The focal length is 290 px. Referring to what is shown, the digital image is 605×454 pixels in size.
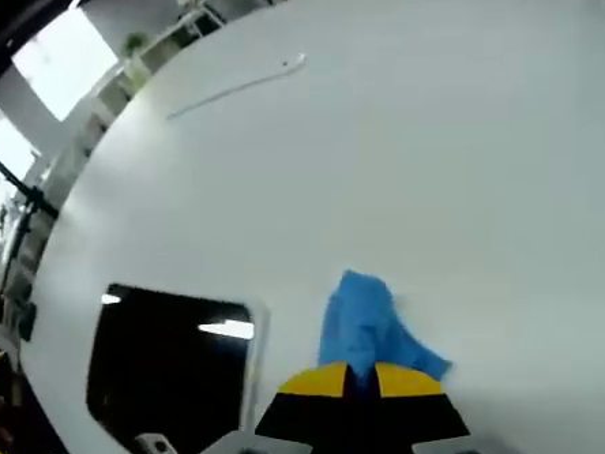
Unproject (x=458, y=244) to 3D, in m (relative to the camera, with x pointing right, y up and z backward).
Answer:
(0.093, -0.010, -0.155)

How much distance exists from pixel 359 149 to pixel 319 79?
150 mm

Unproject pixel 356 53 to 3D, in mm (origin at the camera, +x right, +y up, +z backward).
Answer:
(63, 232, -329)

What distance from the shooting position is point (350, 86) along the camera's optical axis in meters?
0.286

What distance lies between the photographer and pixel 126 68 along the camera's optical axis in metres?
3.057

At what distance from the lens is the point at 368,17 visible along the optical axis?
0.404 m

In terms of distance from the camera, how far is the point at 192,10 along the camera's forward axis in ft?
10.413

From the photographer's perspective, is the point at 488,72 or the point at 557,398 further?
the point at 488,72

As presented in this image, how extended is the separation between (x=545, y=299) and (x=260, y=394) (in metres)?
0.180

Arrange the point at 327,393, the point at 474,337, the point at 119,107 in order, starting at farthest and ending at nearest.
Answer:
the point at 119,107, the point at 474,337, the point at 327,393

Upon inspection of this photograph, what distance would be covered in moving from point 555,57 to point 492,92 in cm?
14.5

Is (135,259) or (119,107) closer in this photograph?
(135,259)

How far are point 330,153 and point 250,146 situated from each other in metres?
0.100

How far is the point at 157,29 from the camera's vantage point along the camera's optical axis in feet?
12.912

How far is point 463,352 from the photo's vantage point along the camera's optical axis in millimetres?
124

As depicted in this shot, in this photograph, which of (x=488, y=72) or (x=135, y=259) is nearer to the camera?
(x=488, y=72)

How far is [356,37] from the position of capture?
0.362 metres

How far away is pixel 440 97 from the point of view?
22.6 centimetres

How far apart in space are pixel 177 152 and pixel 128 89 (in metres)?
4.758

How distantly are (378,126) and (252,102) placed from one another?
0.636 feet

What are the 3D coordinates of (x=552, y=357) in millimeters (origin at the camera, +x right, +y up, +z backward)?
(130, -70, -97)

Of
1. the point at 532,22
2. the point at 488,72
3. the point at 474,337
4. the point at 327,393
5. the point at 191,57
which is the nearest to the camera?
the point at 327,393

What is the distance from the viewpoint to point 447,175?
18.2 cm
